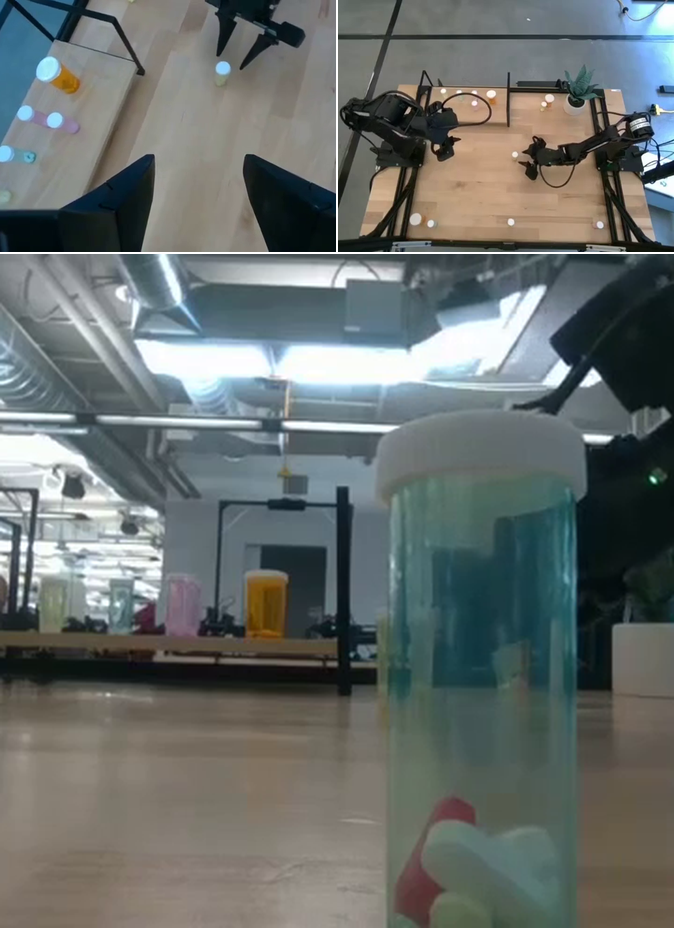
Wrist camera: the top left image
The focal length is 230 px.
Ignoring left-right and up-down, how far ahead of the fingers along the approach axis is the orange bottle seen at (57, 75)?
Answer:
Approximately 0.296 meters
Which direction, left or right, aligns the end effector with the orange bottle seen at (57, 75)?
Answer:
Left
